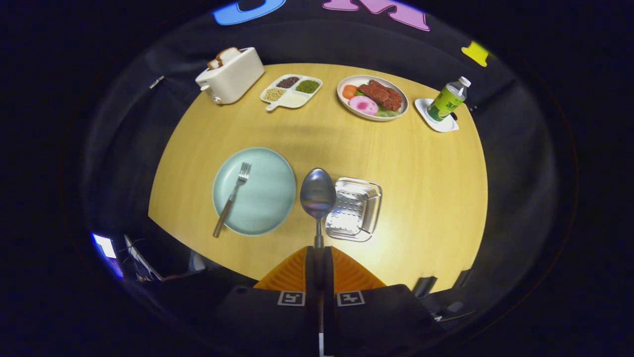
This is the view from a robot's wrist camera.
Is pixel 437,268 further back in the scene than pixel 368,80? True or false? false
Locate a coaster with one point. 436,125
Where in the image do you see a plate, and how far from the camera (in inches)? 254,191, 13.5in
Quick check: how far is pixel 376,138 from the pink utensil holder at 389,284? not in frame
